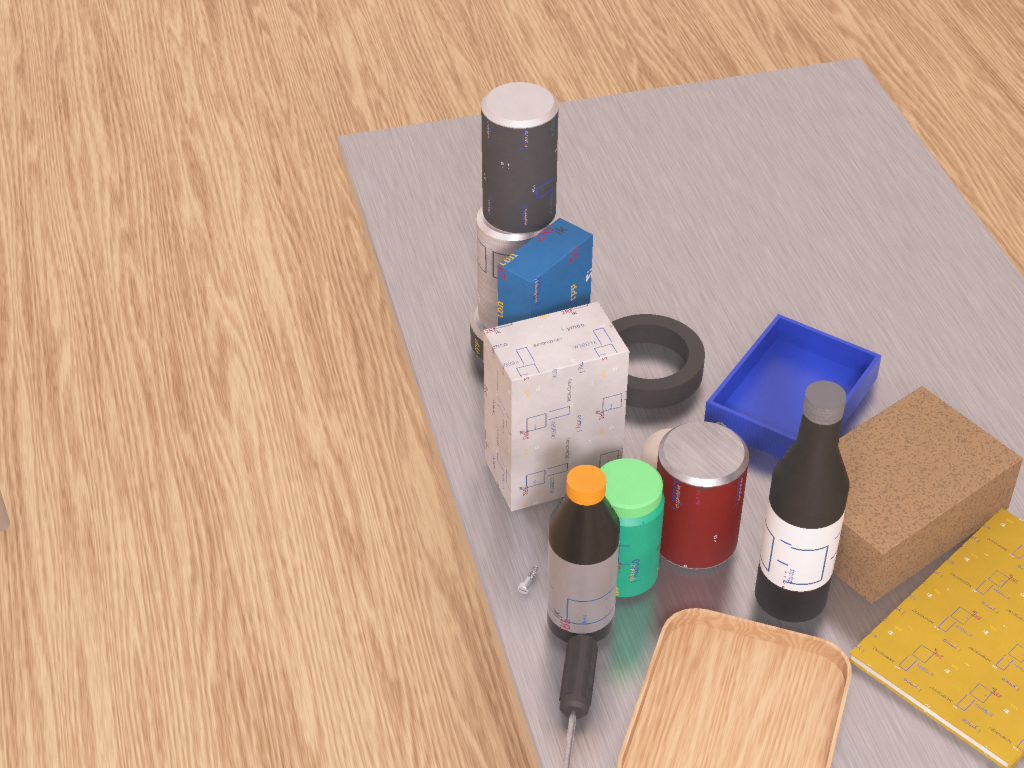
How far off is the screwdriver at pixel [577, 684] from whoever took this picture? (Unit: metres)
About 1.34 meters

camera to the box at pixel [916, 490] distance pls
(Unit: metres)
About 1.43 meters

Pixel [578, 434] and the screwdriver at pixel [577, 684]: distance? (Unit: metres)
About 0.23 meters

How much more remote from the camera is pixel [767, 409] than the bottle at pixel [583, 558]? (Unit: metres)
About 0.27 meters

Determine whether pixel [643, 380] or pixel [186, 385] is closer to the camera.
Pixel [643, 380]

